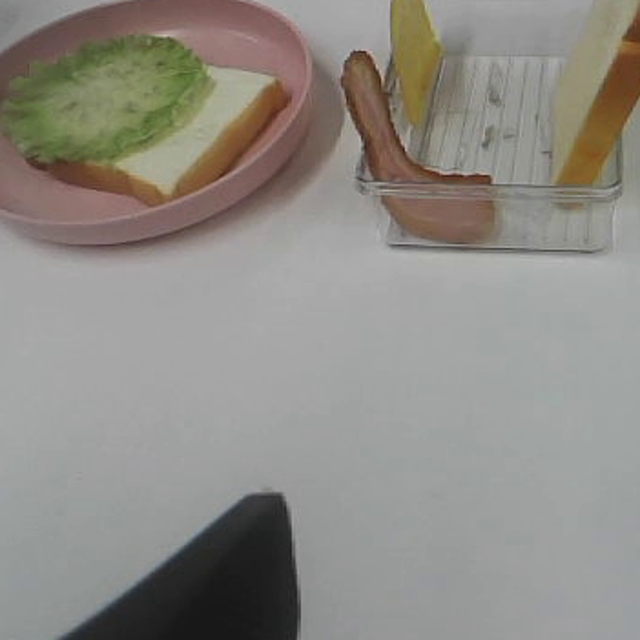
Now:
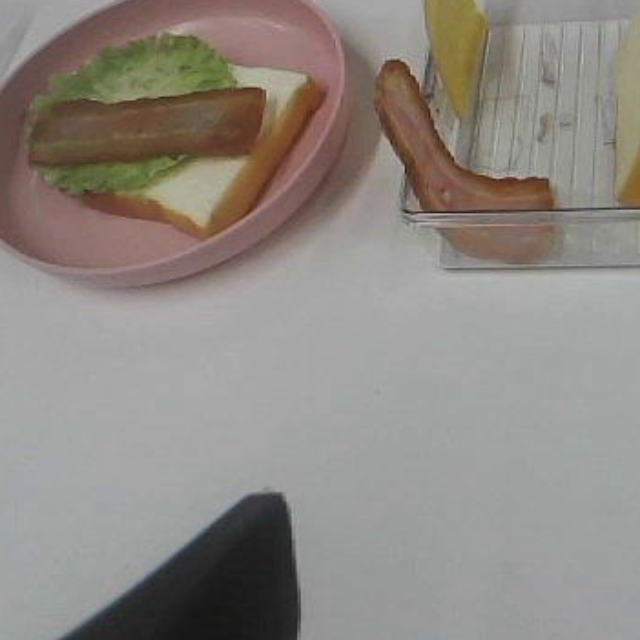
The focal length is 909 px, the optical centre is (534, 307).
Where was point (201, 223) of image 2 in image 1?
[166, 191]
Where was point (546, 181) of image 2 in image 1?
[488, 177]
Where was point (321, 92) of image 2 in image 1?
[287, 95]
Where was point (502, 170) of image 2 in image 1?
[449, 169]
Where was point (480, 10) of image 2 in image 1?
[437, 39]
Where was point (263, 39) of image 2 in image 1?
[236, 48]
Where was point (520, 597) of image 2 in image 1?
[445, 518]
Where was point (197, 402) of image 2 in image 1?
[149, 347]
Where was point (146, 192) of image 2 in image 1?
[116, 162]
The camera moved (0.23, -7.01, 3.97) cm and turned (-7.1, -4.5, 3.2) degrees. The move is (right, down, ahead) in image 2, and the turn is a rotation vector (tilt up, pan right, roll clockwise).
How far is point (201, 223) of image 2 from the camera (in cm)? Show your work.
Same point in image 1: (166, 191)
Lens distortion: small
Without the rotation = (166, 191) rotated by (7.1, 4.5, -3.2) degrees = (231, 98)
Disparity in y = 98 - 223 = -125 px
Pixels from centre = 98 - 307 = -209 px
Depth = (focal length × move down - pixels from centre × move ahead) / disparity = (909 × (-7.01) - (-209) × 3.97) / (-125) = (-6372.09 - (-829.73)) / (-125) = -5542.36 / (-125) = 44.3 cm
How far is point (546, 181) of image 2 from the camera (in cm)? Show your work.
Same point in image 1: (488, 177)
Lens distortion: small
Without the rotation = (488, 177) rotated by (7.1, 4.5, -3.2) degrees = (549, 60)
Disparity in y = 60 - 181 = -121 px
Pixels from centre = 60 - 307 = -247 px
Depth = (focal length × move down - pixels from centre × move ahead) / disparity = (909 × (-7.01) - (-247) × 3.97) / (-121) = (-6372.09 - (-980.59)) / (-121) = -5391.5 / (-121) = 44.6 cm
